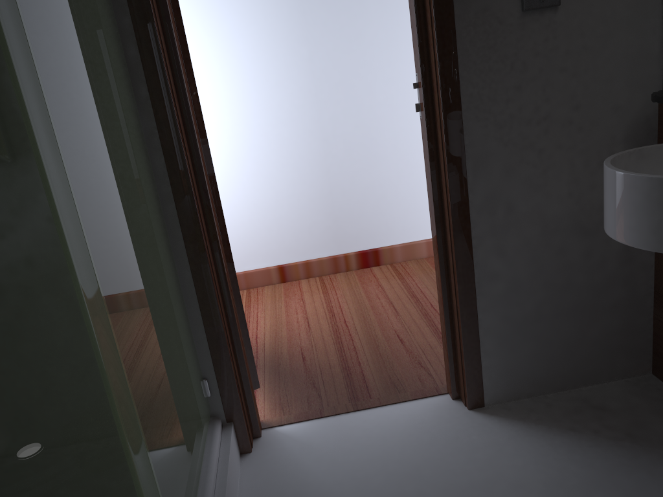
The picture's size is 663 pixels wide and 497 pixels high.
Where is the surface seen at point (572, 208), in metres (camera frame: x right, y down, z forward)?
(0.76, -0.13, 1.80)

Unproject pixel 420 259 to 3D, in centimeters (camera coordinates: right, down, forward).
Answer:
(54, 7, 345)

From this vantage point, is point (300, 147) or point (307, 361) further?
point (300, 147)

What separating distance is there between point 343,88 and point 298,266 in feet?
3.43

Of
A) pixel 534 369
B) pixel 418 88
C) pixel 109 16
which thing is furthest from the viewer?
pixel 534 369

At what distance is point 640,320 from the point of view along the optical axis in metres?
1.94

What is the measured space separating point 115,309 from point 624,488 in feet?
4.53

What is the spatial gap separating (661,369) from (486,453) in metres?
0.71

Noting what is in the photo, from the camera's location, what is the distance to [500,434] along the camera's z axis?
1824 millimetres

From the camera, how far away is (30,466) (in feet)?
3.35

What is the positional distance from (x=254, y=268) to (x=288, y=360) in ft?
3.32

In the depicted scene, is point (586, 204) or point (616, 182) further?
point (586, 204)

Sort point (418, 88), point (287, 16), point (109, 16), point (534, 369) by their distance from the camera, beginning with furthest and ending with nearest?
point (287, 16) → point (534, 369) → point (418, 88) → point (109, 16)

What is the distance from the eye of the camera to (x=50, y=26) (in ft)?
3.35

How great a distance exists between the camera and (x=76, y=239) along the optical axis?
0.92 meters

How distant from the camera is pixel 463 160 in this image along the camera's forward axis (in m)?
1.72

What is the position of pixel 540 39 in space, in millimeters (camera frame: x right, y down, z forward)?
(596, -598, 1640)

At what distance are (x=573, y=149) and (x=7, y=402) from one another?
1602 mm

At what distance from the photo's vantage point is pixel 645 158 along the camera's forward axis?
1483mm

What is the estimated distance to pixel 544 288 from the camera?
1870 mm

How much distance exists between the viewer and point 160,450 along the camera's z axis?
4.04 ft

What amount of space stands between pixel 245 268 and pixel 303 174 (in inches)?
25.9

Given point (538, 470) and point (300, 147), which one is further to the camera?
point (300, 147)
